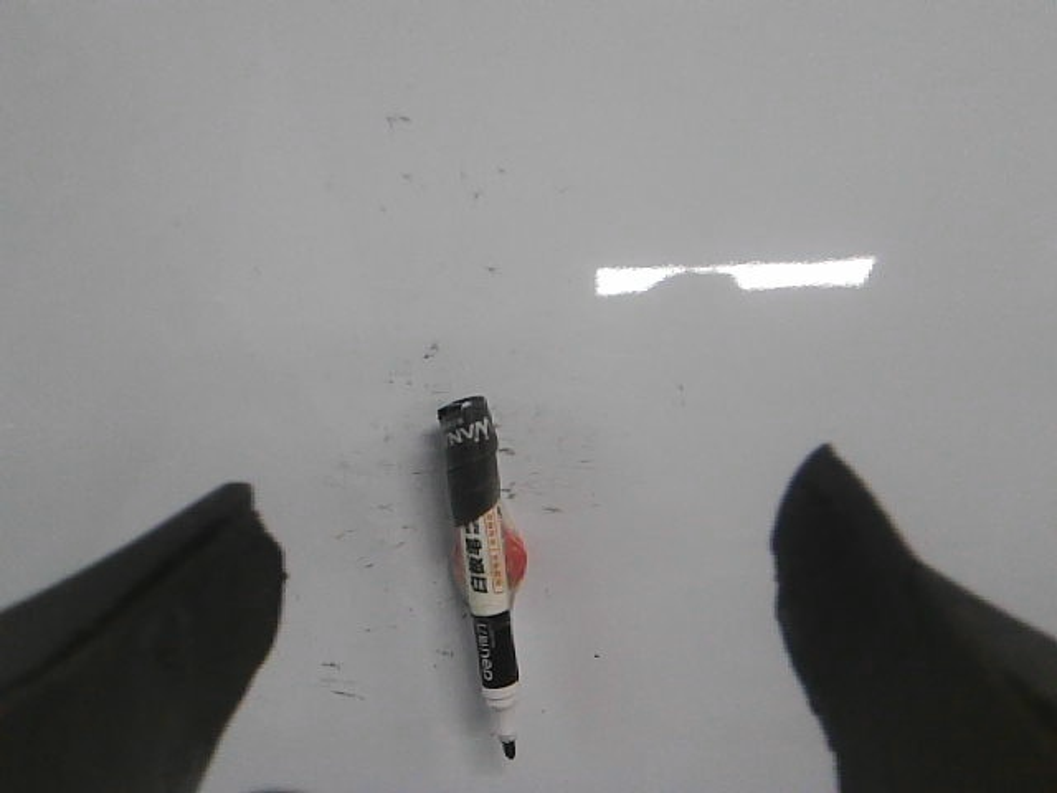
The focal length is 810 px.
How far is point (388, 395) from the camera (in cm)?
33.6
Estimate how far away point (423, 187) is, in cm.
33.1
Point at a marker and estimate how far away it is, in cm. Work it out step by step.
Location: (468, 428)
Endpoints: (465, 581), (507, 575)
Span in pixels = sqrt((507 - 465)**2 + (581 - 575)**2) = 42 px
True span ~ 1.7 cm
Distance = focal length * true span / span in pixels = 810 * 1.7 / 42 = 32.8 cm
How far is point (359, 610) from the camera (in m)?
0.342
